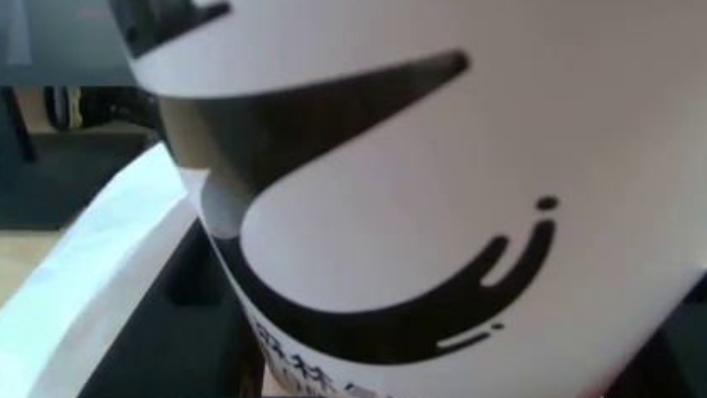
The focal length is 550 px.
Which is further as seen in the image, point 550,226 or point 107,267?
point 107,267

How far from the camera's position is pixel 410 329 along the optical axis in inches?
2.49

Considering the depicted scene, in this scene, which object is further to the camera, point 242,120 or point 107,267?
point 107,267

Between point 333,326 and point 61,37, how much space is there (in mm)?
514

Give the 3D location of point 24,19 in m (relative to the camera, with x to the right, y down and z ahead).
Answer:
(-0.288, -0.158, 0.488)

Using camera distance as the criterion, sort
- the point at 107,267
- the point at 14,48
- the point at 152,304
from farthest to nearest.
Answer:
the point at 14,48
the point at 107,267
the point at 152,304

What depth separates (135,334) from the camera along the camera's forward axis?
7.9 cm

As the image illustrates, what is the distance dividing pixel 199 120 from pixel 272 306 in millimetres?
26

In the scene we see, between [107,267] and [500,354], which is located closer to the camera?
[500,354]

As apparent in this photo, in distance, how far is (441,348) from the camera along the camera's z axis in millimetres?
65

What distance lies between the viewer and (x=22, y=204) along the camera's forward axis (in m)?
0.522

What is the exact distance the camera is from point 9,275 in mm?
440

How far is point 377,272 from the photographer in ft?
0.194

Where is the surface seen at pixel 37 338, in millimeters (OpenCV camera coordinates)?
(-88, 39, 163)

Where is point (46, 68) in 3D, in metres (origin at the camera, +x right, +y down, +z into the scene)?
(-0.271, -0.116, 0.495)

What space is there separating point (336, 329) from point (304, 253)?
12 mm

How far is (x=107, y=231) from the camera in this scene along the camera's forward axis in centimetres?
18.9

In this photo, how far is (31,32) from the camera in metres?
0.490

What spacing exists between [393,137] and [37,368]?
0.495 ft

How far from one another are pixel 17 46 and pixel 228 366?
52.9 cm

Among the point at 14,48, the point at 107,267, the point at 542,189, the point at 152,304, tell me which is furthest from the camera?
the point at 14,48

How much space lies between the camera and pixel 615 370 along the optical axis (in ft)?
0.244
